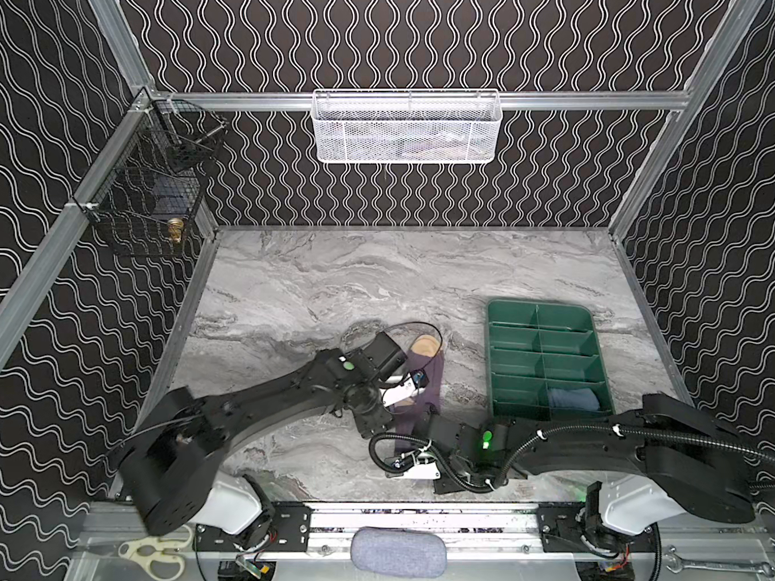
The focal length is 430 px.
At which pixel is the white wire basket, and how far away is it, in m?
(344, 126), 0.871 m
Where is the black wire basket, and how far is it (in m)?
(147, 202), 0.948 m
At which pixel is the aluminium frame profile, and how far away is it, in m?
(137, 67), 0.877 m
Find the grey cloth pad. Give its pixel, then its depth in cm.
(392, 551), 71.0 cm
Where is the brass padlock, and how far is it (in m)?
(175, 223), 0.837 m
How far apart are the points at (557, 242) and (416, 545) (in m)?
0.848
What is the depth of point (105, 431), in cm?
82.4
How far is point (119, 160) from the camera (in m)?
0.799
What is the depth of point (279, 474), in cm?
82.2
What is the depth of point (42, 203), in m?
0.670
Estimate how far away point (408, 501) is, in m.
0.795
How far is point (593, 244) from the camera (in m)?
1.191
